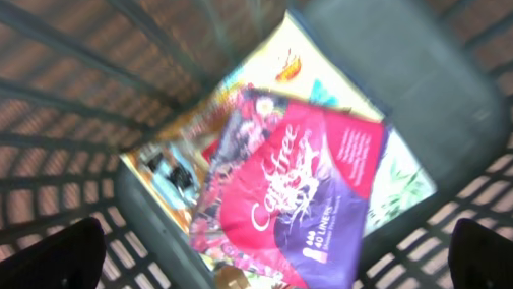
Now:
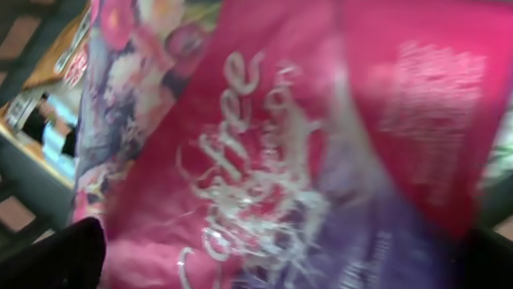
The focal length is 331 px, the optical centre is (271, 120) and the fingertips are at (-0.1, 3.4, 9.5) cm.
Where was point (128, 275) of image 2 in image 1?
[229, 214]
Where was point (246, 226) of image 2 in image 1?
[285, 192]
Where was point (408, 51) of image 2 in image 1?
[345, 133]
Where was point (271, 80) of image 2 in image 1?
[301, 136]
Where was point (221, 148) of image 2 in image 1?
[279, 159]
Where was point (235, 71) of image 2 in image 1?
[289, 131]
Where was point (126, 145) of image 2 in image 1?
[242, 155]
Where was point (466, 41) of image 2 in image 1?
[363, 131]
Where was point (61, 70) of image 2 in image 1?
[184, 132]
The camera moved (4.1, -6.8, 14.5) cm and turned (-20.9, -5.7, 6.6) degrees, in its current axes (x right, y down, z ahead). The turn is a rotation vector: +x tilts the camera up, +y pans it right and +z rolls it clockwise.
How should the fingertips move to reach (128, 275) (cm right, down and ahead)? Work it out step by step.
In image 1: (229, 214)
Lens distortion: small
With the camera's turn undone = (229, 214) rotated by (20.9, 5.7, -6.6) degrees = (267, 93)
Parallax in y = 93 - 275 = -182 px
Pixels from centre = 93 - 120 = -27 px
Depth = (focal length · move down - pixels from centre · move ahead) / parallax = (331 · (-6.8) - (-27) · 14.5) / (-182) = (-2250.8 - (-391.5)) / (-182) = -1859.3 / (-182) = 10.2 cm
Right of the camera = (x - centre x) · depth / focal length = (128 - 271) · 10.2 / 331 = -4.4 cm
Down from the camera = (y - centre y) · depth / focal length = (275 - 120) · 10.2 / 331 = 4.8 cm
From the fingertips = (right, down, depth) - fingertips = (-4.4, 4.8, 10.2) - (-0.1, 3.4, 9.5) = (-4.3, 1.4, 0.7) cm
Would the fingertips close on that exact spot? maybe
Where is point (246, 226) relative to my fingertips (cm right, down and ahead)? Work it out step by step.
In image 1: (285, 192)
Lens distortion: small
With the camera's turn undone = (285, 192) rotated by (20.9, 5.7, -6.6) degrees = (319, 66)
Parallax in y = 66 - 226 = -160 px
Pixels from centre = 66 - 120 = -54 px
Depth = (focal length · move down - pixels from centre · move ahead) / parallax = (331 · (-6.8) - (-54) · 14.5) / (-160) = (-2250.8 - (-783)) / (-160) = -1467.8 / (-160) = 9.2 cm
Right of the camera = (x - centre x) · depth / focal length = (246 - 271) · 9.2 / 331 = -0.7 cm
Down from the camera = (y - centre y) · depth / focal length = (226 - 120) · 9.2 / 331 = 2.9 cm
From the fingertips = (right, down, depth) - fingertips = (-0.7, 2.9, 9.2) - (-0.1, 3.4, 9.5) = (-0.6, -0.5, -0.3) cm
Would the fingertips close on that exact spot? yes
